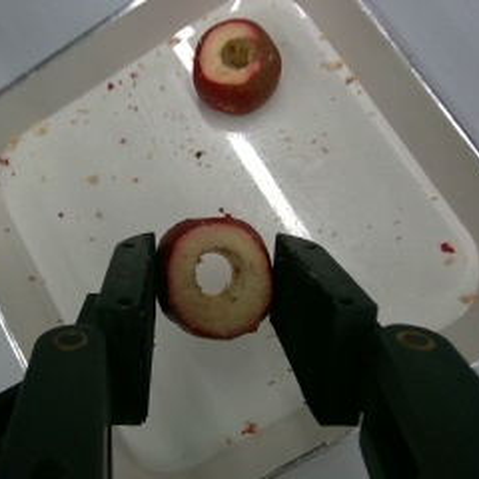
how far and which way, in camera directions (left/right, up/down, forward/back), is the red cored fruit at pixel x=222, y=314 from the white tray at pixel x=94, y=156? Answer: right 3.9 centimeters, down 4.5 centimeters and back 7.5 centimeters
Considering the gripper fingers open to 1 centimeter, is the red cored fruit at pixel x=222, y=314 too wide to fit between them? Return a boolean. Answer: true
